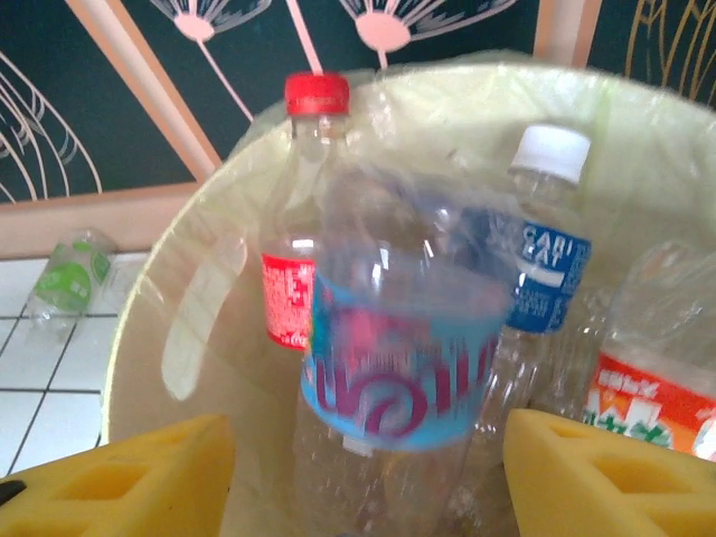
[request] For a student exercise: find the displacement, in the gripper frame, from the fingertips to the red-labelled bottle seen at <317, 97>.
[A] 21 mm to the left, then 54 mm up, then 145 mm forward
[B] 21 mm to the left, then 54 mm down, then 145 mm forward
[C] 21 mm to the right, then 54 mm up, then 145 mm forward
[D] 21 mm to the right, then 54 mm down, then 145 mm forward
[reply] A
[request] gripper to the bin seen at <192, 344>: go left or go right?
[A] left
[B] right
[reply] A
[request] Along the approach direction, how far must the gripper still advance to reach the bin seen at <192, 344>?
[A] 163 mm
[B] 101 mm
[C] 261 mm
[reply] B
